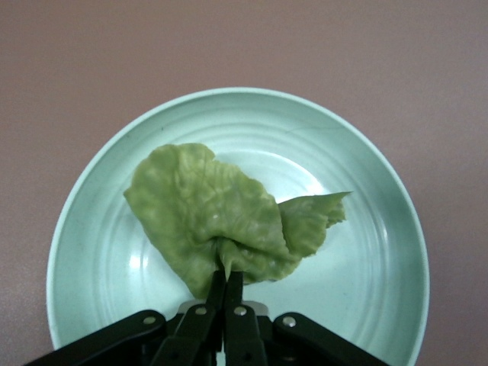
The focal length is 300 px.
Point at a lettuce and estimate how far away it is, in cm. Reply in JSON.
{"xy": [209, 217], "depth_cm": 15.6}
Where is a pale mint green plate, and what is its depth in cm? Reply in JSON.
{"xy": [363, 287], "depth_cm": 17.5}
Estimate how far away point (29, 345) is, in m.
0.159
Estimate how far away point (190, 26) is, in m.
0.207
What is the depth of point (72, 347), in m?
0.099
